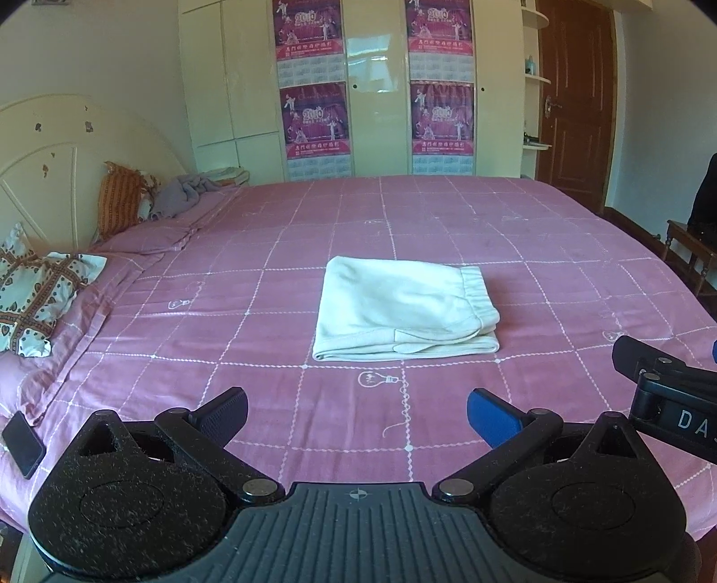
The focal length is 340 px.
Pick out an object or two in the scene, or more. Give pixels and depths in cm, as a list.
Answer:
- pink bedspread (560, 251): 76.1 cm
- cream pants (403, 310): 54.9 cm

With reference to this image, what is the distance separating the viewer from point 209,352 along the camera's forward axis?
0.556 meters

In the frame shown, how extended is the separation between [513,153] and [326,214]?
1498mm

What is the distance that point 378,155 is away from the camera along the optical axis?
1858 millimetres

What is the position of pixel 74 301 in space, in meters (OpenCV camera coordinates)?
(-0.729, -0.028, 0.643)

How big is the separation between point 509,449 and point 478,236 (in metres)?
0.844

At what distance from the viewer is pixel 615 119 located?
1.935 m

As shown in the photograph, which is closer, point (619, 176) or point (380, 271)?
point (380, 271)

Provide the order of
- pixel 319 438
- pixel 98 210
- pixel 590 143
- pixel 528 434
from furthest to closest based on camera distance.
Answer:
pixel 590 143 > pixel 98 210 > pixel 319 438 > pixel 528 434

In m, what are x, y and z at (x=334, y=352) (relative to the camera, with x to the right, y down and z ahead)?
(-0.035, 0.062, 0.513)

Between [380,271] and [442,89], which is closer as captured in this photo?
[380,271]

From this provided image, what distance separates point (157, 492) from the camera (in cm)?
5.3

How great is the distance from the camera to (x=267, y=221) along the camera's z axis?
104.5 cm

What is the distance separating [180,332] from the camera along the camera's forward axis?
0.613 m

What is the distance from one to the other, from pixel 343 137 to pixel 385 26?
0.744 metres

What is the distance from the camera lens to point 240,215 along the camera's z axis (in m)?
1.147

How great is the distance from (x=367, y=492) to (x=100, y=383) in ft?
2.159

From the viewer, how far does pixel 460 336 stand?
1.581 feet
